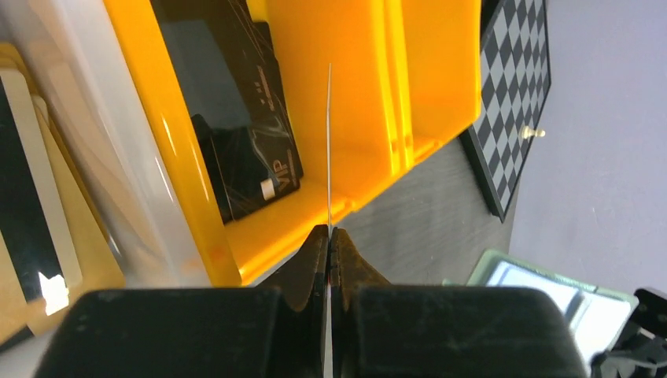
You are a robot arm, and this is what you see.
Input: Compared with the orange bin at 366,94, is pixel 540,120 farther from the camera? Answer yes or no.
Output: yes
Input: Measure how far the orange bin at 366,94 and the black card at 237,110 are from each other. I need it in inches.
Output: 2.8 inches
Input: camera distance: pixel 47,90 less than the black card at 237,110? Answer yes or no.
Output: yes
Input: the depth at pixel 57,313? I need it in inches.
Output: 5.4 inches
Input: Tell me the distance between the camera and pixel 264,191. I need it in inches.
Output: 8.3 inches
